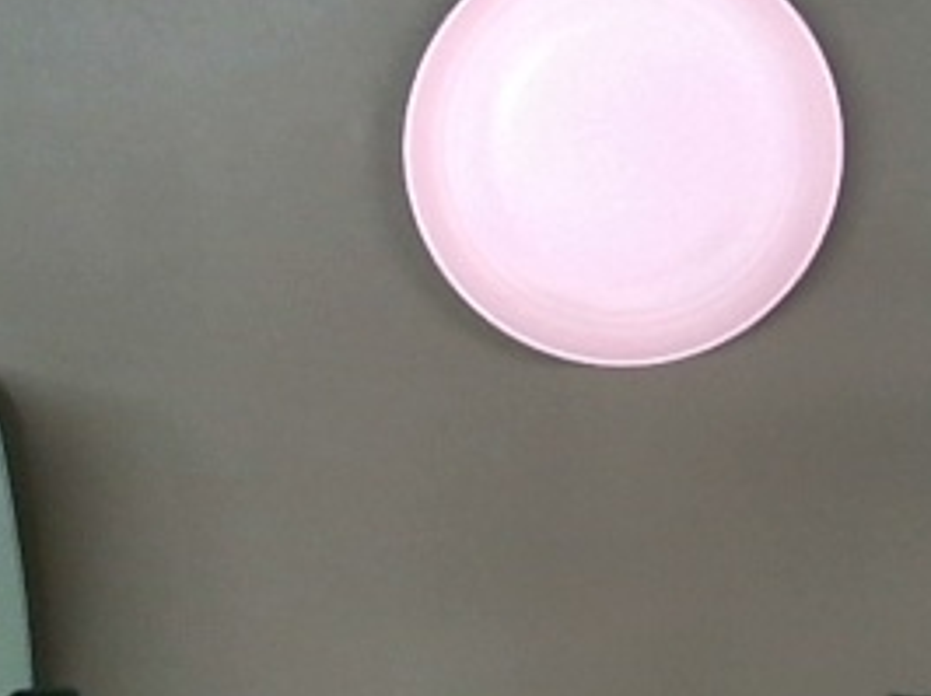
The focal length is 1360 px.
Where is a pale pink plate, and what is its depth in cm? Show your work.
Location: (621, 145)
Edge pixels: (417, 78), (828, 216)
Apparent span = √((828 - 417)² + (216 - 78)²) = 434 px
True span ≈ 20.0 cm
Depth = focal length × true span / apparent span = 1360 × 20.0 / 434 = 62.7 cm
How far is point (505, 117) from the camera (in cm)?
63.6
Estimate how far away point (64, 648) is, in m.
0.68
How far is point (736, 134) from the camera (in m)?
0.63
